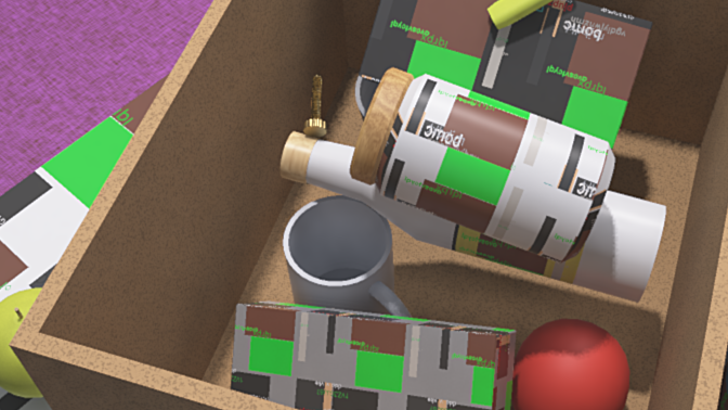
How far is point 56,100 from the mug seen at 341,254? Roughly is fine.
Approximately 1.40 meters
Depth to point 589,88, please. Roughly is fine.
Approximately 0.66 meters
Judge whether point 220,295 lies more than 0.3 meters away from the camera. True or false?
True
